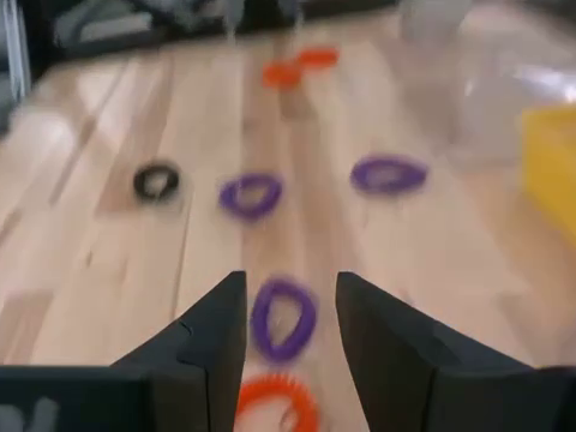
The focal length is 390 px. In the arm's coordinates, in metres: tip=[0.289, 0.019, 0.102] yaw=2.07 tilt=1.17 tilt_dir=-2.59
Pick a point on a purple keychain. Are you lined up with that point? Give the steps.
Purple keychain: at (282, 318)
Where the gripper would land if lowered vertically: (305, 430)
Offset right in the picture ≈ -0.009 m
Offset up in the picture ≈ 0.063 m
Picture right, in the arm's axes = (cos(yaw), sin(yaw)) = (cos(2.07), sin(2.07)) = (-0.479, 0.878)
Picture up, in the arm's axes = (-sin(yaw), cos(yaw)) = (-0.878, -0.479)
Move = offset right · picture right + offset up · picture up = -0.009 · (-0.479, 0.878) + 0.063 · (-0.878, -0.479) = (-0.051, -0.038) m
Target = tip + move = (0.289, 0.019) + (-0.051, -0.038) = (0.238, -0.019) m
Distance to move = √((-0.051)² + (-0.038)²) = 0.064 m
Lined up (within 0.02 m)? 0.064 ≥ 0.02, so no
